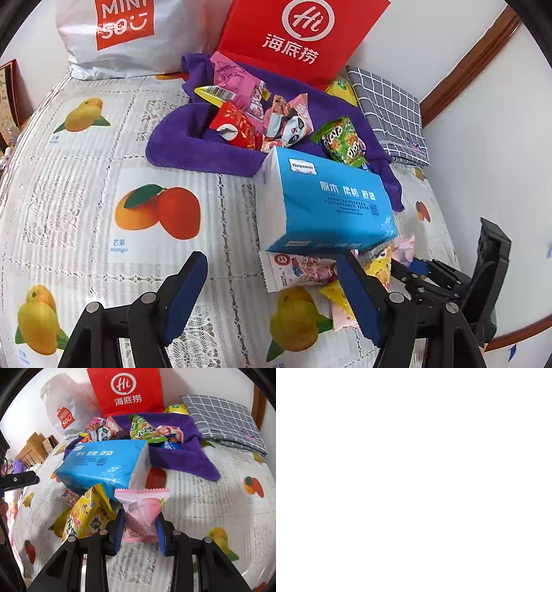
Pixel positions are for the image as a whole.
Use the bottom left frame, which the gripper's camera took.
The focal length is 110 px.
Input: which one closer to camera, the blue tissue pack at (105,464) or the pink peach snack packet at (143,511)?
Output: pink peach snack packet
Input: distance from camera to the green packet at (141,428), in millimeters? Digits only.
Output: 191
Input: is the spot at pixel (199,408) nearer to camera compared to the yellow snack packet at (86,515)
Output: Nope
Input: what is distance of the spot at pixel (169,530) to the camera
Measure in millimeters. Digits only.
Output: 79
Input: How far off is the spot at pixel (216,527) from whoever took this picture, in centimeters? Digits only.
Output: 11.1
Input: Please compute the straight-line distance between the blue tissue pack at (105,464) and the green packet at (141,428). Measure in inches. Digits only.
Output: 4.6
